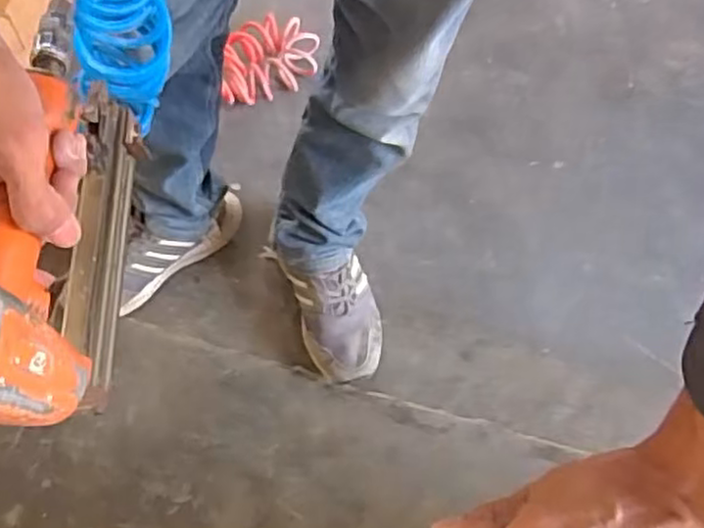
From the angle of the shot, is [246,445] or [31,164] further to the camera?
[246,445]

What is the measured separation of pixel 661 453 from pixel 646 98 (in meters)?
0.954

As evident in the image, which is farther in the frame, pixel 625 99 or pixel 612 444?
pixel 625 99

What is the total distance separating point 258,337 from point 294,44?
51.7cm

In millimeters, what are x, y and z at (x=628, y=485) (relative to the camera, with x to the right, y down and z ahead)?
(140, 113, 365)

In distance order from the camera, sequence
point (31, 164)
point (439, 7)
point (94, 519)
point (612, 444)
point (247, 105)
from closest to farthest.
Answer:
1. point (31, 164)
2. point (439, 7)
3. point (94, 519)
4. point (612, 444)
5. point (247, 105)

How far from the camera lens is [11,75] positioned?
33.4cm

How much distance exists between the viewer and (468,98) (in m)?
1.179

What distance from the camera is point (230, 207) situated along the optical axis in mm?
1012

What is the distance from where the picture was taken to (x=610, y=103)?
1.184 m

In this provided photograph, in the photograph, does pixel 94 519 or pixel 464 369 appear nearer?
pixel 94 519

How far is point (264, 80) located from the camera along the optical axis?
3.720ft

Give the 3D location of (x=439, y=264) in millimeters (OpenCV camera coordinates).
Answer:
(126, 0, 1039)

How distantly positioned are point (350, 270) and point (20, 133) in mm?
638

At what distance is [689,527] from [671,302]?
0.768 m

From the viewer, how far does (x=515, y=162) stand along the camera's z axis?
113.2 centimetres

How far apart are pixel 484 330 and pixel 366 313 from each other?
174 millimetres

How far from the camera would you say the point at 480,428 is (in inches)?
36.53

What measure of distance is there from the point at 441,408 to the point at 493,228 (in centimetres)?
29.1

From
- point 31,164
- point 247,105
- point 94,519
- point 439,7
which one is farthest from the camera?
point 247,105

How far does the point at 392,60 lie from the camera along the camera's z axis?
63.0 cm

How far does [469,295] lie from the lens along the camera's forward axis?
3.329 feet

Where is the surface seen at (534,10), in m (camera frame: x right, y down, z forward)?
(0.328, -0.460, 1.291)
